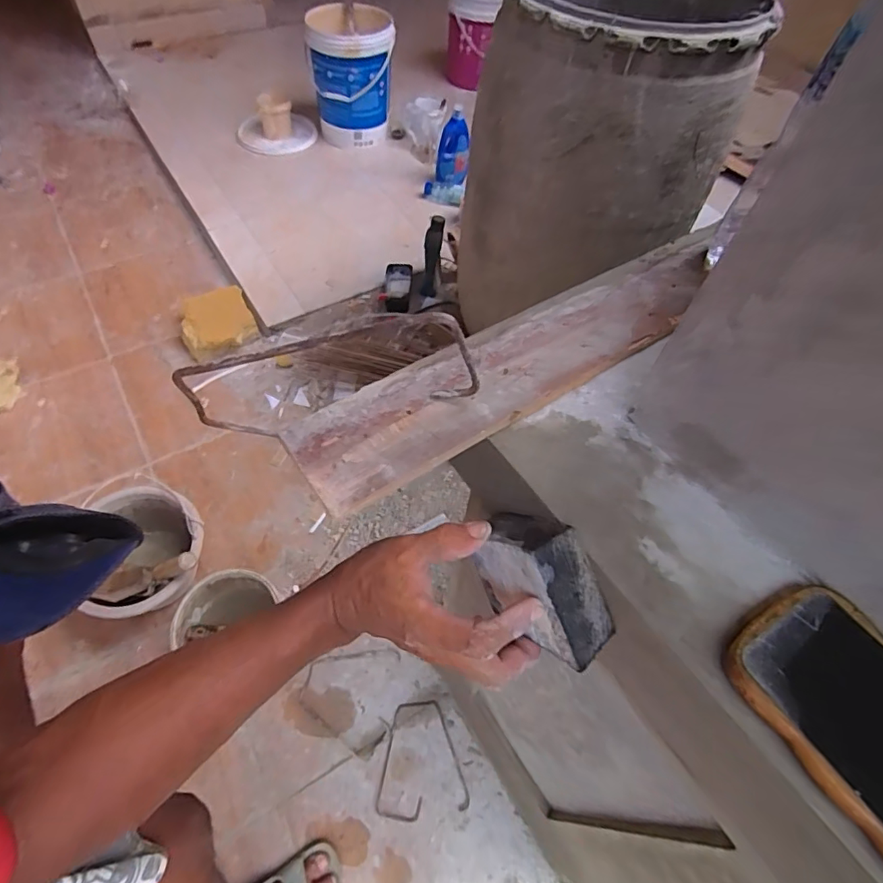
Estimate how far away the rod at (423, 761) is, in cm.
93.8
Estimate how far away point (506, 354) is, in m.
0.35
